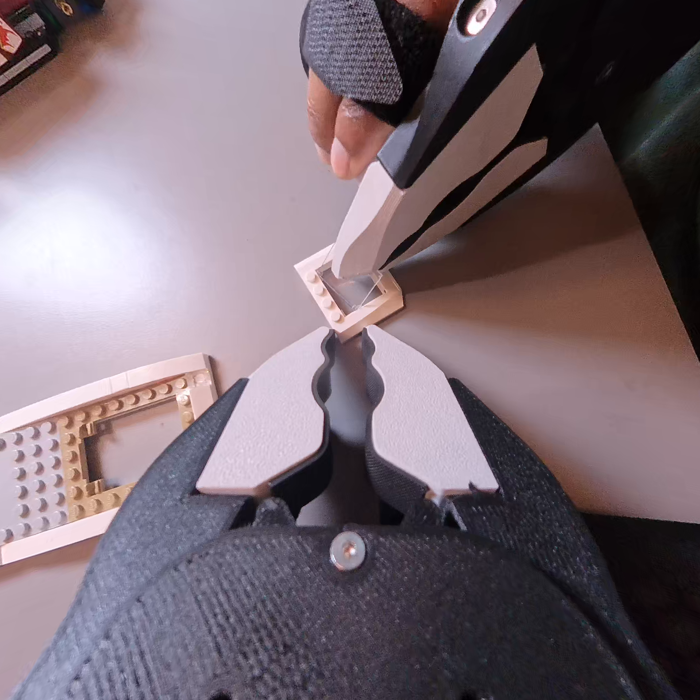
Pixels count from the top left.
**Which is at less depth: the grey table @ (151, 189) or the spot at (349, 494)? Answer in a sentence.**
For the grey table @ (151, 189) versus the spot at (349, 494), closer to the camera is the spot at (349, 494).

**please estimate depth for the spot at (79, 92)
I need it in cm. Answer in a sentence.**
The distance from the camera to the spot at (79, 92) is 18.2 cm.

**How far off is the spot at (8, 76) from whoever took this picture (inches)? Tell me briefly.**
The spot at (8, 76) sits 7.1 in from the camera.

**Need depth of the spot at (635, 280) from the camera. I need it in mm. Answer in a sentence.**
The spot at (635, 280) appears at a camera distance of 147 mm.

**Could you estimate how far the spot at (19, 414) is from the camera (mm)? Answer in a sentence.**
The z-distance from the camera to the spot at (19, 414) is 138 mm.

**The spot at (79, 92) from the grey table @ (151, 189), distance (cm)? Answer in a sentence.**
Measured point to point, the spot at (79, 92) and the grey table @ (151, 189) are 8.9 cm apart.

